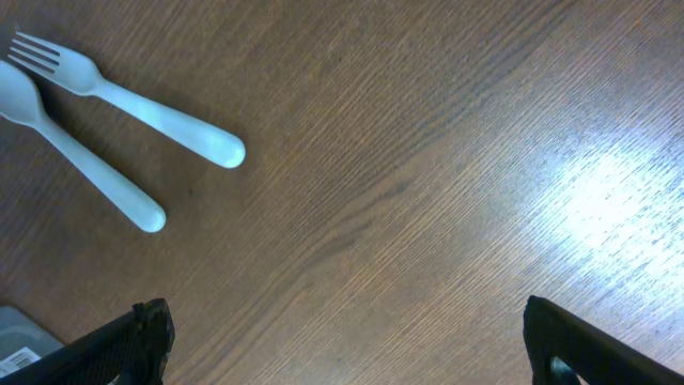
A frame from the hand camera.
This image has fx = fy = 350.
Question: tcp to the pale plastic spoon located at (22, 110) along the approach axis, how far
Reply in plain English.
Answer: The approach depth from the fingertips to the pale plastic spoon located at (22, 110) is about 16 cm.

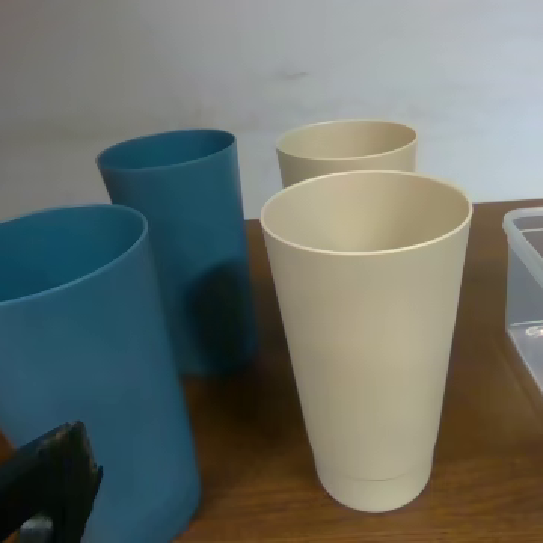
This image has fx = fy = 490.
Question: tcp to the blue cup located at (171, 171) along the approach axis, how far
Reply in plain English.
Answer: The approach depth from the fingertips to the blue cup located at (171, 171) is about 21 cm.

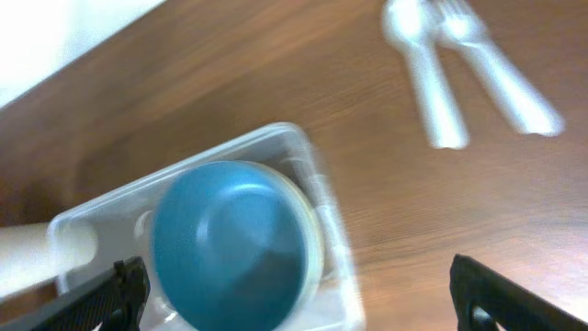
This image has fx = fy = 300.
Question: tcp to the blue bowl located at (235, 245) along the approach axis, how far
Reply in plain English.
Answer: The approach depth from the fingertips to the blue bowl located at (235, 245) is about 20 cm.

